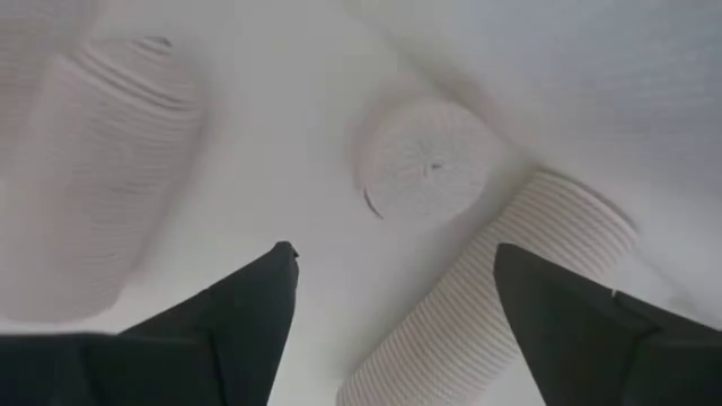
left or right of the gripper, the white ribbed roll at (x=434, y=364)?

right

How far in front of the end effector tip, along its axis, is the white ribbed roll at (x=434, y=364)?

1.0 inches

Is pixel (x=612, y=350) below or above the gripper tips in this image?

below

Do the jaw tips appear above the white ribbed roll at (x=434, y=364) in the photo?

yes

